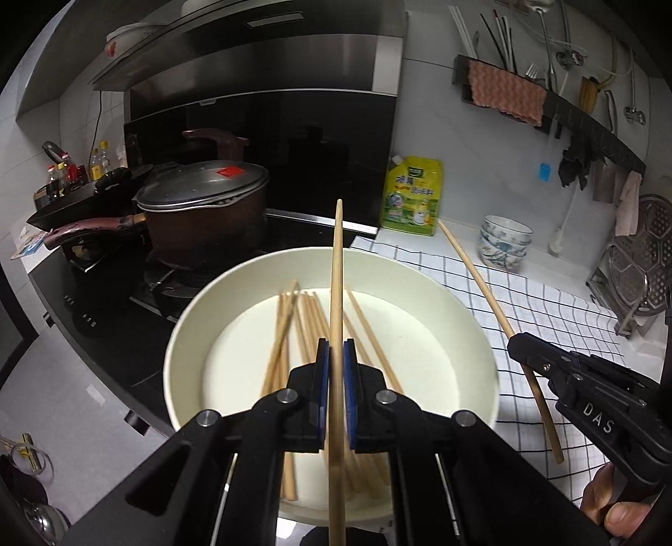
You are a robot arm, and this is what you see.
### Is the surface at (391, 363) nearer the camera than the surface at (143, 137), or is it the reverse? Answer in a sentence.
Between the surface at (391, 363) and the surface at (143, 137), the lens is nearest to the surface at (391, 363).

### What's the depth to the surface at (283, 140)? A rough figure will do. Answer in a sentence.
Along the camera's viewing axis, the surface at (283, 140) is 19 inches out.

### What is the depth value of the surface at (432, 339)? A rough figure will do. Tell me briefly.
The depth of the surface at (432, 339) is 11 inches.

